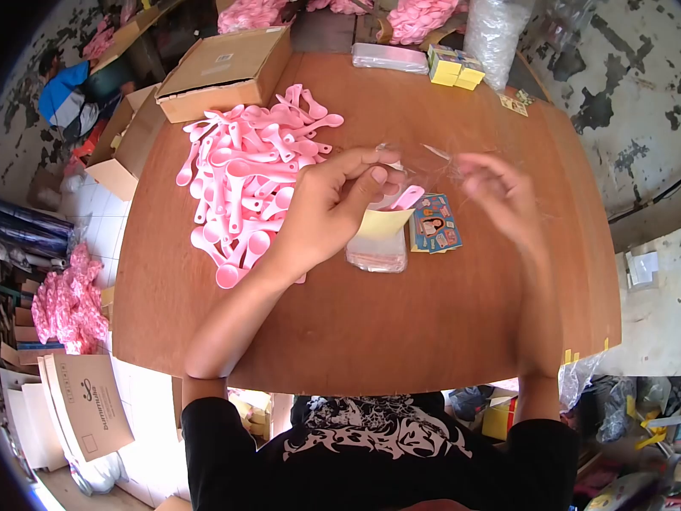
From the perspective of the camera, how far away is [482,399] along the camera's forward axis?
1053 mm

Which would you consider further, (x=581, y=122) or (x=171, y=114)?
(x=581, y=122)

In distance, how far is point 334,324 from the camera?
15.04 inches

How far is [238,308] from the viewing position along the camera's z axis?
0.242m

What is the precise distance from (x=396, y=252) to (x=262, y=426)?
922mm

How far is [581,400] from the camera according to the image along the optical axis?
1.972 ft

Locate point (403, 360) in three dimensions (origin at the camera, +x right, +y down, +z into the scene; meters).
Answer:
(0.092, 0.158, 0.367)

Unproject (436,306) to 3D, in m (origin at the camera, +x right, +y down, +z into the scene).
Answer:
(0.150, 0.080, 0.390)

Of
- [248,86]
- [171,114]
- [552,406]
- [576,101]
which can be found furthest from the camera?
[576,101]

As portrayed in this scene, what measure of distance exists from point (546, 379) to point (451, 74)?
689mm

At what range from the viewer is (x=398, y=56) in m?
0.612

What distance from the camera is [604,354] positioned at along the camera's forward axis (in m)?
0.391

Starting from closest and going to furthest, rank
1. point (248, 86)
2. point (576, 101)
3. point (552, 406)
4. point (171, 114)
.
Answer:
point (552, 406) → point (248, 86) → point (171, 114) → point (576, 101)

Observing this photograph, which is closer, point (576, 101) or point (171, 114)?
point (171, 114)

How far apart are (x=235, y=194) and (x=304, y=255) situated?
0.219 m

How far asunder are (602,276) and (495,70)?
2.065 feet

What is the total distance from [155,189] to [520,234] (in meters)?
0.628

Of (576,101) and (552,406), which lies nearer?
(552,406)

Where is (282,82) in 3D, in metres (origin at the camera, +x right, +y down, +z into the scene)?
(-0.148, -0.409, 0.519)

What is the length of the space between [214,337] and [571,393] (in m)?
0.816

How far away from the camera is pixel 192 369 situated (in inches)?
10.65

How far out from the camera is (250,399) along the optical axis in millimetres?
829

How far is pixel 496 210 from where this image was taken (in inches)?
9.38
